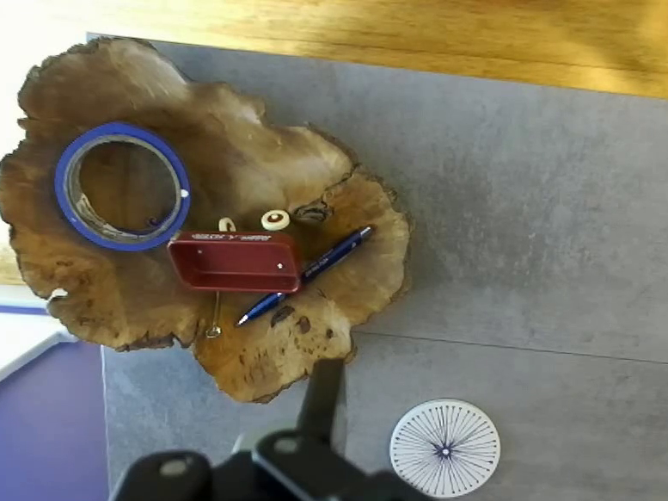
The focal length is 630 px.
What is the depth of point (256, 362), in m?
0.531
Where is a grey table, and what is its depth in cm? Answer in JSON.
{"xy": [572, 215], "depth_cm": 53.3}
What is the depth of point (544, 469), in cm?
61.8
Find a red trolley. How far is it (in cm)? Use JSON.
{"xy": [236, 262], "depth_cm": 48.8}
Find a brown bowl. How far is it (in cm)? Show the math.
Location: (99, 288)
Edge pixels: (20, 143), (367, 320)
Span in the image = √((367 − 20)² + (320 − 143)²) = 390 px
Real span ≈ 29.5 cm
Distance from the camera = focal length × real span / span in the image = 630 × 29.5 / 390 = 47.7 cm
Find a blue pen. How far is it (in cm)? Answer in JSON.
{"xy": [344, 248], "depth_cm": 49.7}
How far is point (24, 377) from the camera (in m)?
0.925
